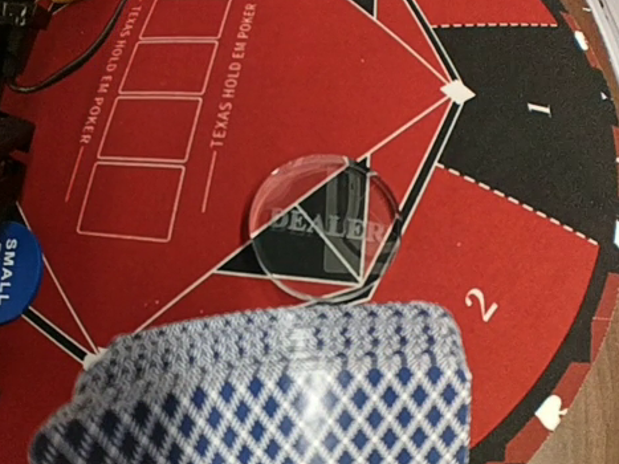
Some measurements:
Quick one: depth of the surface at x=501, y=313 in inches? Around 6.7 inches.
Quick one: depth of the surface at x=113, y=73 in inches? Around 8.2 inches.
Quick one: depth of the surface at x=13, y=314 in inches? Around 6.5 inches.
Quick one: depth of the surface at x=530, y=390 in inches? Around 6.3 inches.
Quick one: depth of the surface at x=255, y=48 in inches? Around 8.4 inches.
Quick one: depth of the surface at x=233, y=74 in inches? Around 8.2 inches.
